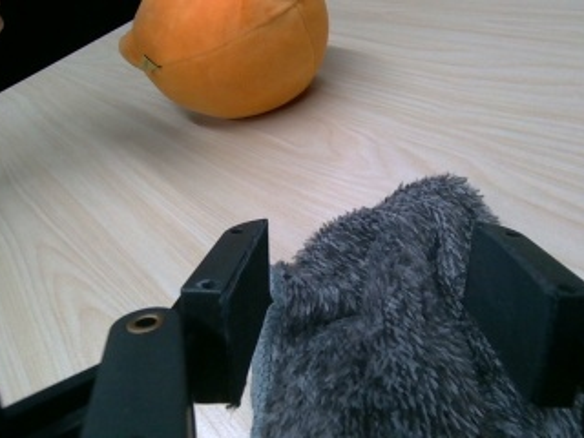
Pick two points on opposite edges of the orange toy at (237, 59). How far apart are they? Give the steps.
Real span ≈ 14.0 cm
Endpoints: (126, 59), (322, 59)
Span in pixels = 322 - 126 = 196 px
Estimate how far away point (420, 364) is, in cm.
10.5
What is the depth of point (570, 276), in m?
0.07
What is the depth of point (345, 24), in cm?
38.6
